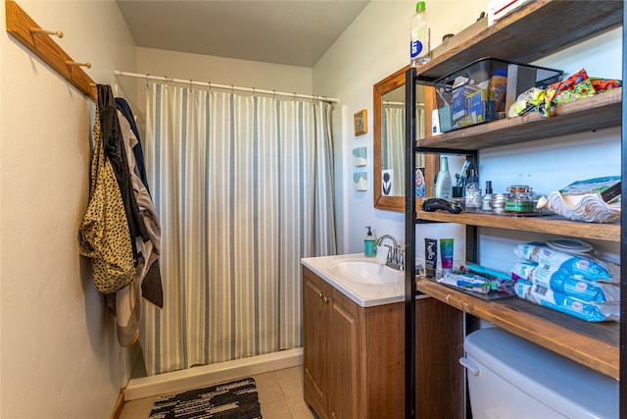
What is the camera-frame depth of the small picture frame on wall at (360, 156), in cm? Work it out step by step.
Edge pixels: (359, 146), (359, 167)
Actual size across the line of sight ≈ 14.1 cm
Size in pixels = 167 - 146 = 21 px
Focal length ≈ 300 px
Distance from the camera = focal length · actual size / size in pixels = 300 · 14.1 / 21 = 201.4 cm
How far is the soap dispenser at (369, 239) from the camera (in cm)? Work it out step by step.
Edge pixels: (370, 226), (370, 257)
Actual size across the line of sight ≈ 19.3 cm
Size in pixels = 257 - 226 = 31 px
Distance from the camera = focal length · actual size / size in pixels = 300 · 19.3 / 31 = 186.8 cm
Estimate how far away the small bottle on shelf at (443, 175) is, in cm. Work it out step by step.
Edge pixels: (443, 155), (443, 199)
Actual size across the line of sight ≈ 17.6 cm
Size in pixels = 199 - 155 = 44 px
Distance from the camera = focal length · actual size / size in pixels = 300 · 17.6 / 44 = 120.0 cm
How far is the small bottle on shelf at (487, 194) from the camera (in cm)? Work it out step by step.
Edge pixels: (488, 180), (486, 211)
Actual size across the line of sight ≈ 9.4 cm
Size in pixels = √((488 - 486)² + (211 - 180)²) = 31 px
Distance from the camera = focal length · actual size / size in pixels = 300 · 9.4 / 31 = 91.0 cm
